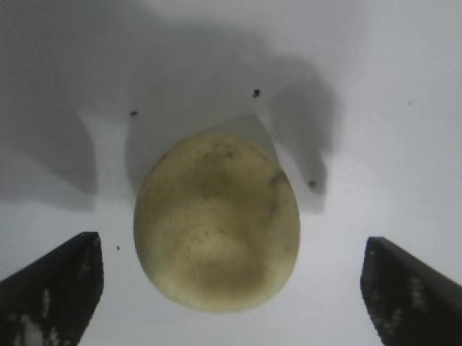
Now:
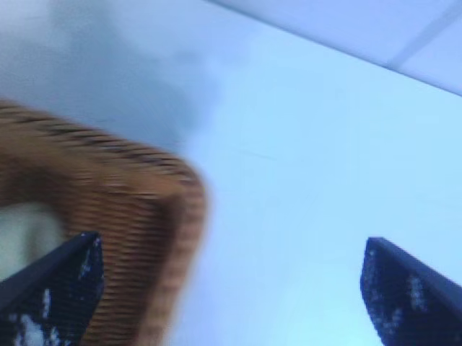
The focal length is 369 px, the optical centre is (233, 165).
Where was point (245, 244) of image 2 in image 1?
out of view
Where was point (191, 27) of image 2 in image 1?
out of view
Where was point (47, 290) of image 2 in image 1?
on the gripper
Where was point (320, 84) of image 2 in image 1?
out of view
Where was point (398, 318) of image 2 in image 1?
on the gripper
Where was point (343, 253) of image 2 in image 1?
out of view
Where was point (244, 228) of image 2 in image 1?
out of view
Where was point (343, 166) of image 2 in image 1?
out of view
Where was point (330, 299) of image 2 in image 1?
out of view
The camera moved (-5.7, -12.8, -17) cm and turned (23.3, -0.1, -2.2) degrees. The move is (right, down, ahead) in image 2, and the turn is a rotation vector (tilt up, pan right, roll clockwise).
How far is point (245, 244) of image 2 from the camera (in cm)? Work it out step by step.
Match in image 1: out of view, so can't triangulate
Depth ≈ 30.6 cm
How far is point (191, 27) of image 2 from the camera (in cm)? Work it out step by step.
Match in image 1: out of view, so can't triangulate
Depth ≈ 34.0 cm
